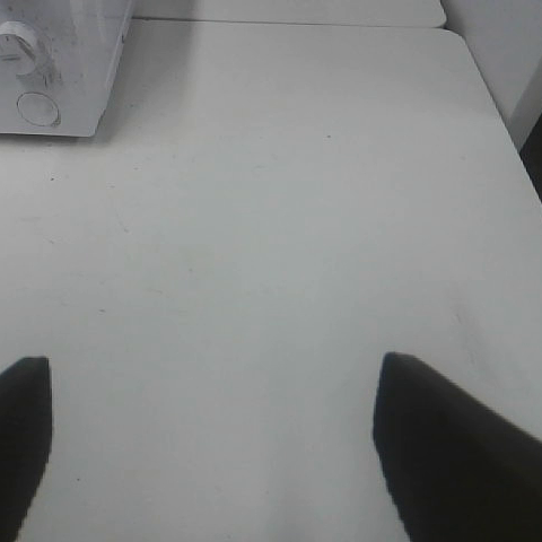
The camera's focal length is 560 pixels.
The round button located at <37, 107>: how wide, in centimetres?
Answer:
Around 3.5 centimetres, I'd say.
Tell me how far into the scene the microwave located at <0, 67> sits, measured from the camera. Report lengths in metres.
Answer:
Roughly 0.467 metres.
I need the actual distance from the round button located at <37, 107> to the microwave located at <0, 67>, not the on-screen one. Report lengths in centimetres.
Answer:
roughly 4.5 centimetres
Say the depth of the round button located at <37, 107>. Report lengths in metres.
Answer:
Roughly 0.497 metres from the viewpoint.
